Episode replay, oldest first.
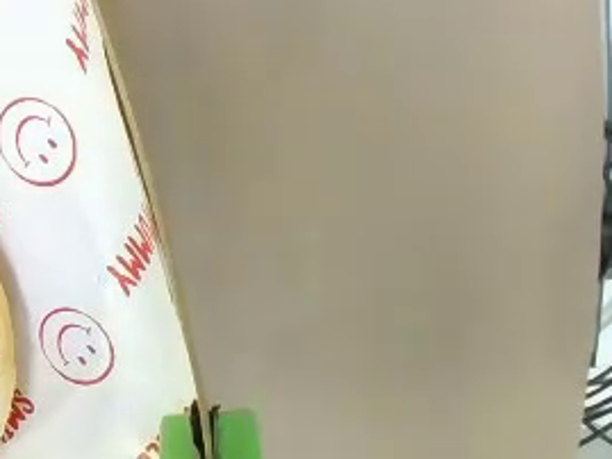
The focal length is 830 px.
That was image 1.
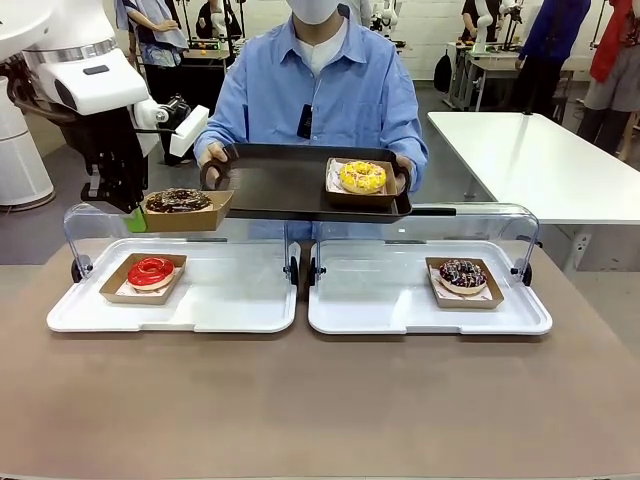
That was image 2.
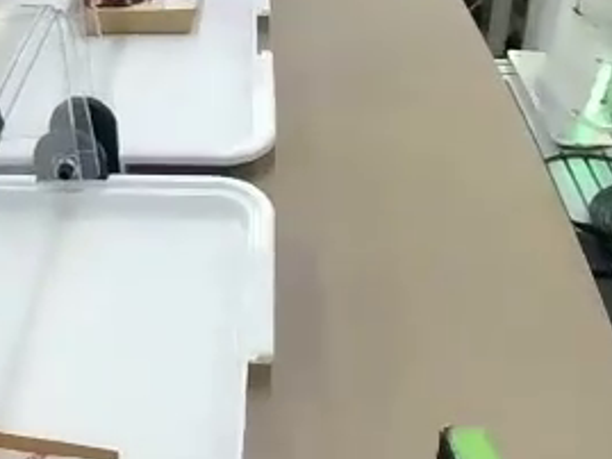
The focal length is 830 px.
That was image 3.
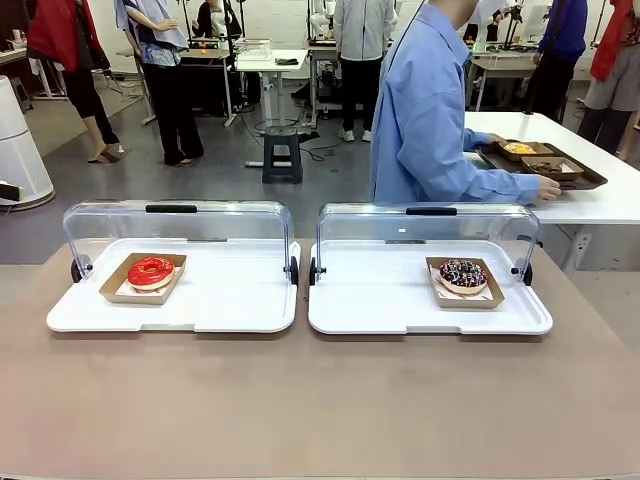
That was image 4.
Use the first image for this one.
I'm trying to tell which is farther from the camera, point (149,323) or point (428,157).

point (428,157)

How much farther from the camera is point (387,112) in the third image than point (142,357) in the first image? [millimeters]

603 mm

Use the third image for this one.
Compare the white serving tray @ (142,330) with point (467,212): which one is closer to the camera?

the white serving tray @ (142,330)

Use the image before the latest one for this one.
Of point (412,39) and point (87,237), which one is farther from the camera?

point (412,39)

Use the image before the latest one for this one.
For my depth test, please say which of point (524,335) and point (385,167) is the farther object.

point (385,167)

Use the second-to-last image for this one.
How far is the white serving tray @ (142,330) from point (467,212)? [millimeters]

280 mm

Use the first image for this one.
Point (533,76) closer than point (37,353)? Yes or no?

no

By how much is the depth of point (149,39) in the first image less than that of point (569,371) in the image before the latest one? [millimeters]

133 mm

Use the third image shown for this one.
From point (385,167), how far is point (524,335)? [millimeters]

204 mm

